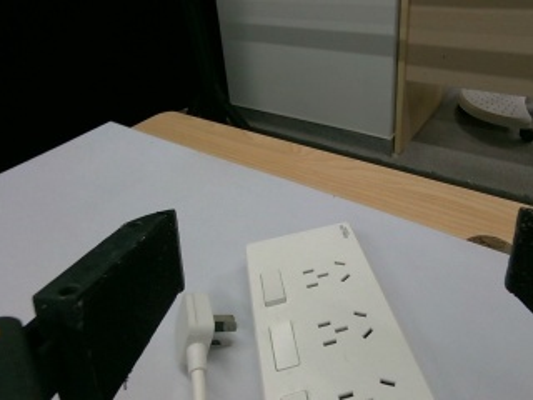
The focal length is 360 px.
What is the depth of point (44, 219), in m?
0.38
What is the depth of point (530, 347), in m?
0.23
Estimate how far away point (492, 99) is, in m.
1.72
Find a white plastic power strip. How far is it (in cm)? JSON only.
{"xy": [335, 355], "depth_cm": 20.5}
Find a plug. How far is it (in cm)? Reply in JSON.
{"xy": [199, 324], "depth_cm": 21.7}
